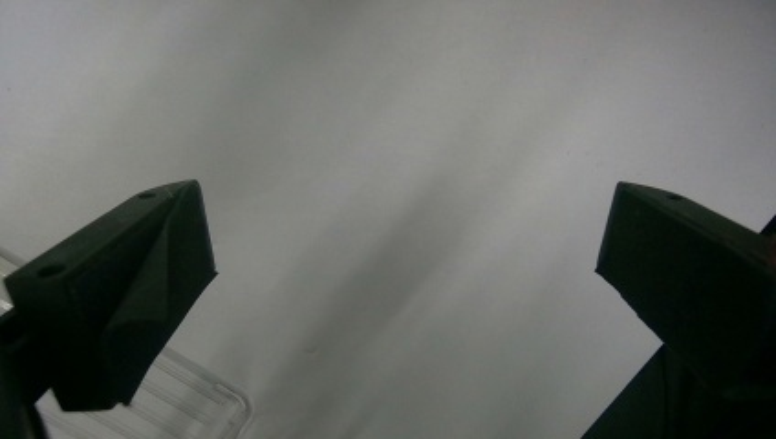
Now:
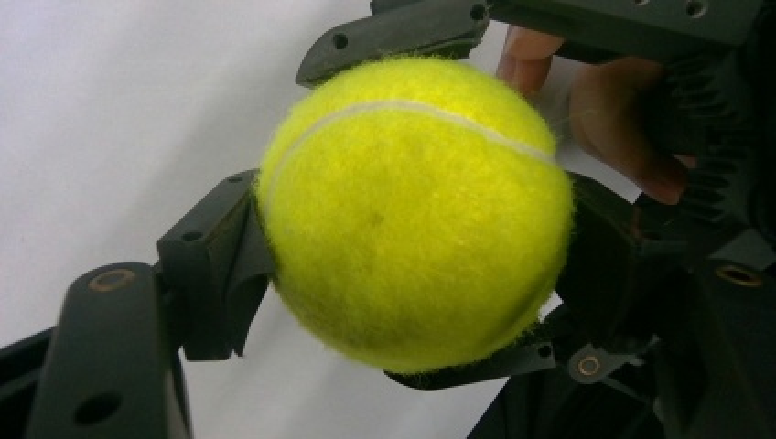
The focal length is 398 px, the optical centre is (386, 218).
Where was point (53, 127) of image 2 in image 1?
out of view
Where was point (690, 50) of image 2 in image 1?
moved
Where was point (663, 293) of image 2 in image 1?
moved
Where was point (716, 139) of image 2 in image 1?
moved
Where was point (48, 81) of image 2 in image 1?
out of view
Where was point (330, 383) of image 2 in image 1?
[519, 243]
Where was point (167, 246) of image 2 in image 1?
on the gripper
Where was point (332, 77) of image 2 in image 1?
moved
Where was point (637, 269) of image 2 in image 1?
moved
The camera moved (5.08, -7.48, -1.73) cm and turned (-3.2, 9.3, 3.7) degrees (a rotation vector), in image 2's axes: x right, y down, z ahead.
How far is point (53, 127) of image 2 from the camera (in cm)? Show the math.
In image 1: out of view, so can't triangulate
Depth ≈ 13.6 cm
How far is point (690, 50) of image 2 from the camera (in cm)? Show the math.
In image 1: it moved, so can't triangulate
Depth ≈ 8.3 cm
